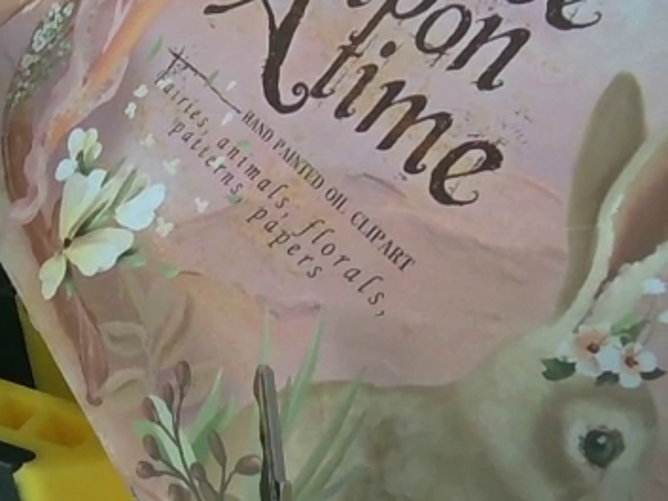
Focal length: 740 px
The key at pixel (271,481) is at a depth of 10 centimetres.
The depth of the spot at pixel (523,31) is 10 centimetres.
In this photo, of the spot at pixel (555,409) and the spot at pixel (95,354), the one closer to the camera is the spot at pixel (555,409).
Relative to the camera, the spot at pixel (258,258) sits at a depth of 12 centimetres.
